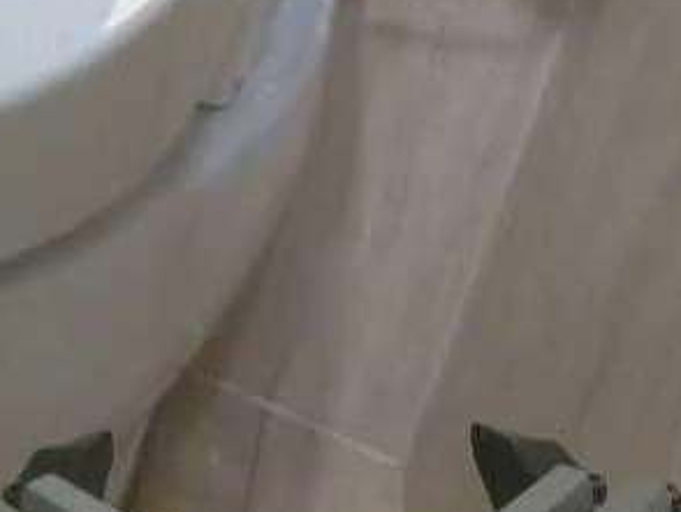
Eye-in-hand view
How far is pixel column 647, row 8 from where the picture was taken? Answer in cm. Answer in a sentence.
In this image, the depth of pixel column 647, row 8 is roughly 62.0 cm.

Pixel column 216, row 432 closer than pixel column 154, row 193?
no

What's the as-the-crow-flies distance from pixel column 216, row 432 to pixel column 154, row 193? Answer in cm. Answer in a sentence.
The distance of pixel column 216, row 432 from pixel column 154, row 193 is about 55.2 cm.

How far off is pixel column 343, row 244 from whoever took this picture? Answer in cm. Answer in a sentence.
Pixel column 343, row 244 is at a depth of 82.4 cm.

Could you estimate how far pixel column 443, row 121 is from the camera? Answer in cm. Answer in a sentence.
The picture puts pixel column 443, row 121 at a depth of 78.8 cm.

